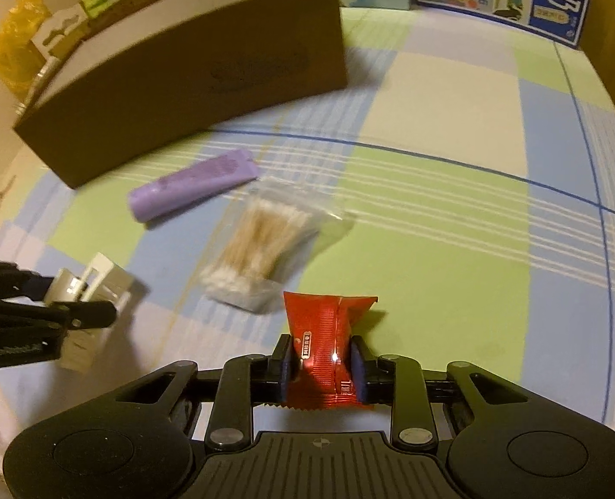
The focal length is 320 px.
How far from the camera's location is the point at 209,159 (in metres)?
0.26

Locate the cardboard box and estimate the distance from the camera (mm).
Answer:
(183, 80), 246 mm

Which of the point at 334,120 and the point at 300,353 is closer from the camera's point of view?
the point at 300,353

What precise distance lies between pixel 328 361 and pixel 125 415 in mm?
83

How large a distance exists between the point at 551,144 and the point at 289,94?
256mm

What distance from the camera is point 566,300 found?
16.4 centimetres

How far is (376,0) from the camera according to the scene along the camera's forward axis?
0.39 m

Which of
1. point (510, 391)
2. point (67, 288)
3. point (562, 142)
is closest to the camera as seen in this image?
point (510, 391)

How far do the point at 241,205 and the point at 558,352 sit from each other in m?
0.25

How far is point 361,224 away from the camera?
0.22 m

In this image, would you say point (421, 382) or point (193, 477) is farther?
point (421, 382)

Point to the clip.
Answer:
(102, 282)

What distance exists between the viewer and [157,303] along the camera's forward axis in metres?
0.22

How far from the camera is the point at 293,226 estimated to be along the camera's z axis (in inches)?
8.09

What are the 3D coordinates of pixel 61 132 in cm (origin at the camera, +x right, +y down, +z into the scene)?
(-25.0, -12.2, 24.2)

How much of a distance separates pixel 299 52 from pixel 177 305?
9.17 inches

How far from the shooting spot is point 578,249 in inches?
6.98

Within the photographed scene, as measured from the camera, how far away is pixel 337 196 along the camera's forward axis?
23.3cm

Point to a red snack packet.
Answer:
(321,347)

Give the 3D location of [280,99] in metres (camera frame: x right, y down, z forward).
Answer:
(-0.028, -0.148, 0.292)
